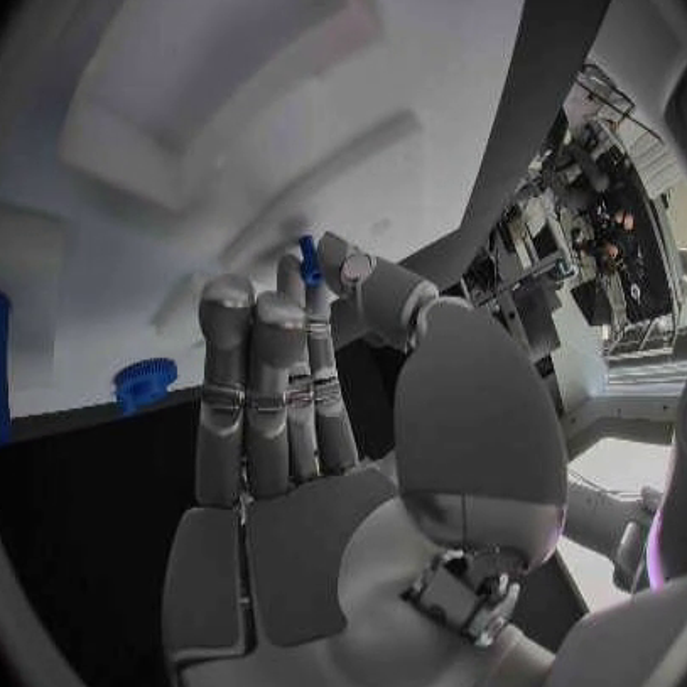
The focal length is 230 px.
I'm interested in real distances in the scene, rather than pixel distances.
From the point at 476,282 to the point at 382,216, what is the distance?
1657mm

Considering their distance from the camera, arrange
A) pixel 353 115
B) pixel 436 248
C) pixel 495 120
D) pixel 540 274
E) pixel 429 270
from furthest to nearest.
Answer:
pixel 540 274 > pixel 429 270 > pixel 436 248 > pixel 495 120 > pixel 353 115

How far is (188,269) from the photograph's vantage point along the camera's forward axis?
0.102 m

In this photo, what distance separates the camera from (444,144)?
95 millimetres

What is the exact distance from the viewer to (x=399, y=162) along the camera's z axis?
0.321ft

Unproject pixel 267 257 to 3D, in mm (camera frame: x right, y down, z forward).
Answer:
(-44, -39, 124)

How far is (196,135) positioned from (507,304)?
1.344 metres

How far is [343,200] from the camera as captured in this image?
106 mm

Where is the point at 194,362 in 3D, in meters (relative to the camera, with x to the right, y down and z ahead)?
(-0.163, 0.017, 0.219)

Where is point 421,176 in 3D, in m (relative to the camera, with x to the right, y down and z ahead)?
(0.044, -0.079, 0.114)

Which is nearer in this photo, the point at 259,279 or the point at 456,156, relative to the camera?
the point at 456,156

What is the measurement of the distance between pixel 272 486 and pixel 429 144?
5.71 inches

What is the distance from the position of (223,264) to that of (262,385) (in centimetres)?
7.0

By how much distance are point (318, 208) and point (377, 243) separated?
0.244 feet

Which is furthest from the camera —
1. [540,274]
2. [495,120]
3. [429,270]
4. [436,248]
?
[540,274]

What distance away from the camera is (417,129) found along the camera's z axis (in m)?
0.082

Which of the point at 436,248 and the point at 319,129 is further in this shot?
the point at 436,248

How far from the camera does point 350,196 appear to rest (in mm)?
106

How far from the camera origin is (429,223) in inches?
6.93

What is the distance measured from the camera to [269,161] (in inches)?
2.84

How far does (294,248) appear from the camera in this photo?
0.411ft

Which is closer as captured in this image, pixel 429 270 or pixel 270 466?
pixel 270 466

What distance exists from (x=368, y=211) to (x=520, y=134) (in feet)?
0.396
